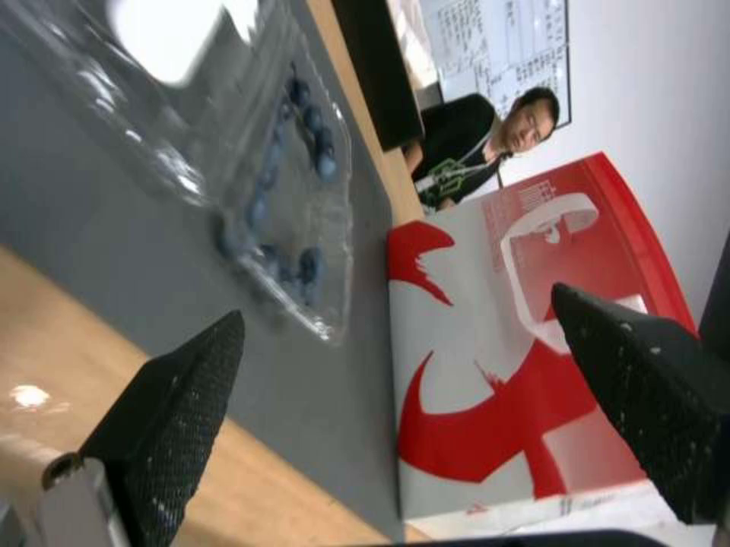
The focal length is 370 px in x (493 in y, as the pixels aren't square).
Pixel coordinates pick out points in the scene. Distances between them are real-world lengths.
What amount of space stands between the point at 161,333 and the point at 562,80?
3054 millimetres

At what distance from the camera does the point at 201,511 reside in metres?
0.165

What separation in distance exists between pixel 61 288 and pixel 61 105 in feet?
0.182

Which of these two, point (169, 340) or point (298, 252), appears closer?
point (169, 340)

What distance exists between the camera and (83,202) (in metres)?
0.144

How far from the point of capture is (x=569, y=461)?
1.077 ft

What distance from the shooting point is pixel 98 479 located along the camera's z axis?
0.063 metres

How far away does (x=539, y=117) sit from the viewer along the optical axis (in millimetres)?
1725

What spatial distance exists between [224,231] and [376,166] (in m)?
0.408

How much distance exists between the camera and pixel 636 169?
2849mm

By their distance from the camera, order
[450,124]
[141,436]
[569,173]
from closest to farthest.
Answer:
[141,436]
[569,173]
[450,124]

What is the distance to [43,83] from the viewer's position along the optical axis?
0.139m

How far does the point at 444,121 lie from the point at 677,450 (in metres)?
1.885

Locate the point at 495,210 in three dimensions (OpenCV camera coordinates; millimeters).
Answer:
(168, -66, 473)

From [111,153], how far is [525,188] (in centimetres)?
44.6

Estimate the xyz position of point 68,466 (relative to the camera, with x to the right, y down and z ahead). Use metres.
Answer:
(-0.051, 0.024, 0.064)

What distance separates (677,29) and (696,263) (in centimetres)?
173.6

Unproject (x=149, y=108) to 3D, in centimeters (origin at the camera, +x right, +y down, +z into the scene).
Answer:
(-10.7, -6.4, 18.4)

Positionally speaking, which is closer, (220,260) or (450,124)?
(220,260)

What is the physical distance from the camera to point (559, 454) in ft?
1.091

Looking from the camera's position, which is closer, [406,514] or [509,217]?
[406,514]

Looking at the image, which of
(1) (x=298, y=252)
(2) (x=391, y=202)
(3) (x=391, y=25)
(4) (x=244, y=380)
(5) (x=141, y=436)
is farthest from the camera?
(2) (x=391, y=202)

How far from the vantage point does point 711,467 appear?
0.221 ft
